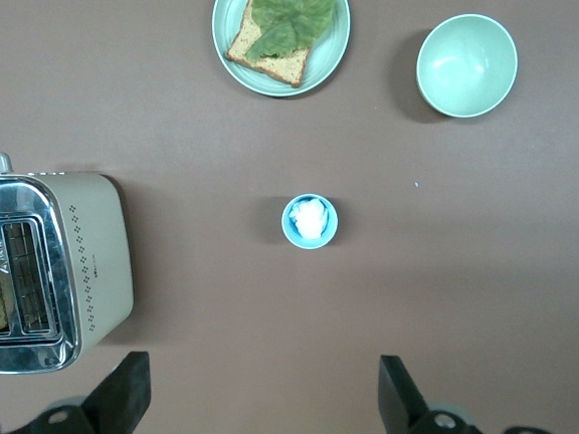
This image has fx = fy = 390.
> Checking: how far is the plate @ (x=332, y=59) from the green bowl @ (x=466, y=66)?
7.8 inches
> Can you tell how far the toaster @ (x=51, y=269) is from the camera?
18.3 inches
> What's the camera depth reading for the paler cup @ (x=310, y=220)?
23.1 inches
